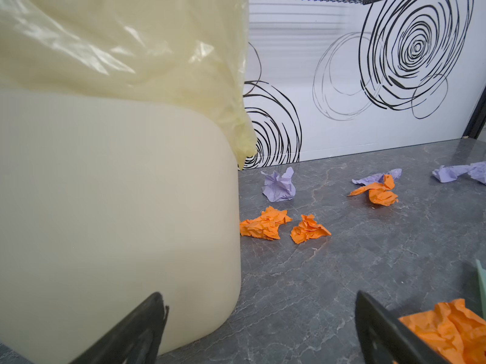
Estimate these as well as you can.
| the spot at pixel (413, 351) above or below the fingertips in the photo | below |
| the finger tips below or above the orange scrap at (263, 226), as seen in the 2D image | below |
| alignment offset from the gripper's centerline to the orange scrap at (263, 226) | right: 0.8 cm and down: 9.7 cm |
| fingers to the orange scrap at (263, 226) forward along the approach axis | 18.1 cm |
